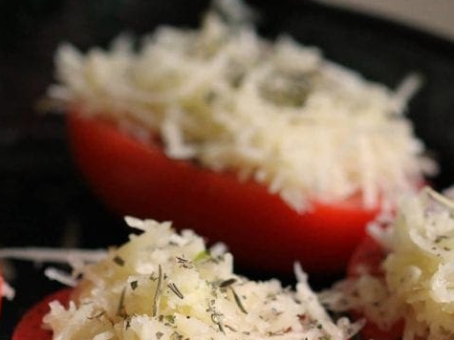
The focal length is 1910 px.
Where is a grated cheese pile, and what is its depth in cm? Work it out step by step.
Location: (250, 107)
Edges: (57, 54), (430, 159)
Span in pixels = √((430 − 57)² + (159 − 54)²) = 387 px
Actual span ≈ 7.3 cm
Depth = focal length × actual span ÷ span in pixels = 1910 × 7.3 ÷ 387 = 36.0 cm
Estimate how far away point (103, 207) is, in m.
0.378
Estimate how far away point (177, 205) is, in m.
0.359
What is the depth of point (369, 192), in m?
0.349
